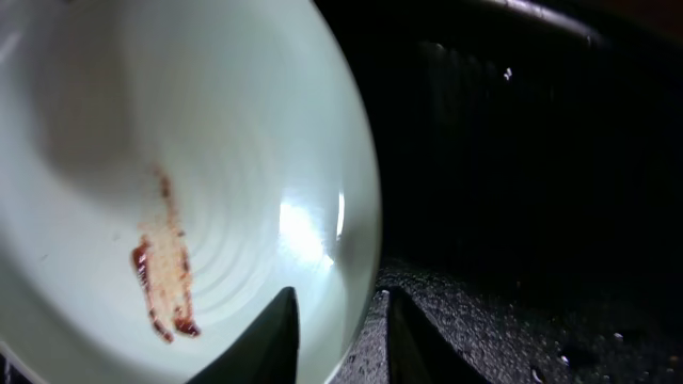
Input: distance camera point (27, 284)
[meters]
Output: 0.14
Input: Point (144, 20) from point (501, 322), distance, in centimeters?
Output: 15
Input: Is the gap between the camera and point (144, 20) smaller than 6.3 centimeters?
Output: no
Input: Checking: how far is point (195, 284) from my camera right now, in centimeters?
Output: 12
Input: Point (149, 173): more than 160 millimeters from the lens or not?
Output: no
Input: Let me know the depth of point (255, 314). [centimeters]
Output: 12
